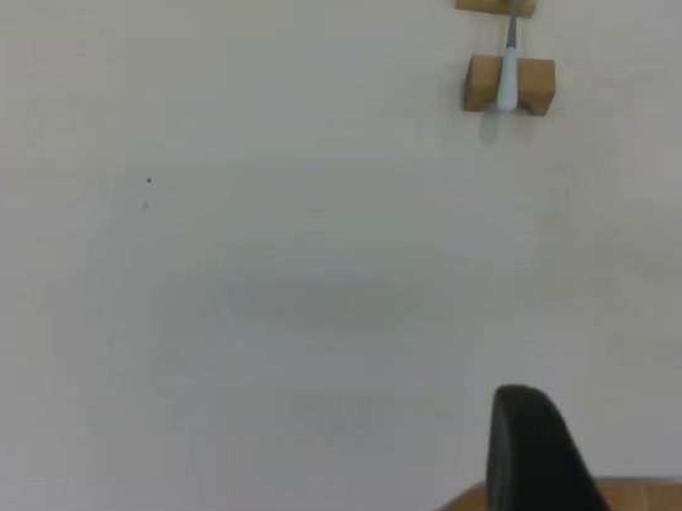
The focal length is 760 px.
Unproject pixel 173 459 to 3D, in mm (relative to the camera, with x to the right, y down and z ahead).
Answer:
(-101, 124, 461)

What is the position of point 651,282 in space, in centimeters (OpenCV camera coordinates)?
(20.4, 1.8, 50.6)

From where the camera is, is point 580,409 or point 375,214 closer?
point 580,409

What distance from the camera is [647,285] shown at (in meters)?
0.505

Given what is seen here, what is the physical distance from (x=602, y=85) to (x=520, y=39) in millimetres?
72

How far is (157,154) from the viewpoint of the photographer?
0.553m

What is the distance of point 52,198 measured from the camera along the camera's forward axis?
539mm

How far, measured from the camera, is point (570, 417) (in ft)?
1.540

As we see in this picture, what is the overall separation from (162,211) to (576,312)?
0.288 metres

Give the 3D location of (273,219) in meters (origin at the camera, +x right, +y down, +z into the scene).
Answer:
(-0.047, -0.025, 0.530)

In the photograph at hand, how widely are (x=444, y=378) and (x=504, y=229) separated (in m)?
0.115

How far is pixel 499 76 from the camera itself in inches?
21.34

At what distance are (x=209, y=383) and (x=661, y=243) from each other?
314 mm

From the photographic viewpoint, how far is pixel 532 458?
0.098m

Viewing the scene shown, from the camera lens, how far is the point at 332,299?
504 millimetres

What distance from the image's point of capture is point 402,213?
531 millimetres

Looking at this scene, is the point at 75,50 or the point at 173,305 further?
the point at 75,50

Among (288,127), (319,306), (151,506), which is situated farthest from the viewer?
(288,127)

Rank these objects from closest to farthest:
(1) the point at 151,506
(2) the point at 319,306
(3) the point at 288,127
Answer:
(1) the point at 151,506 → (2) the point at 319,306 → (3) the point at 288,127

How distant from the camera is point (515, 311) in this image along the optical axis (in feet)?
1.637

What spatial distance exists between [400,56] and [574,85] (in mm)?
132

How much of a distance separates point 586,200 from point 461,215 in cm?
8.8

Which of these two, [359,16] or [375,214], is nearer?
[375,214]
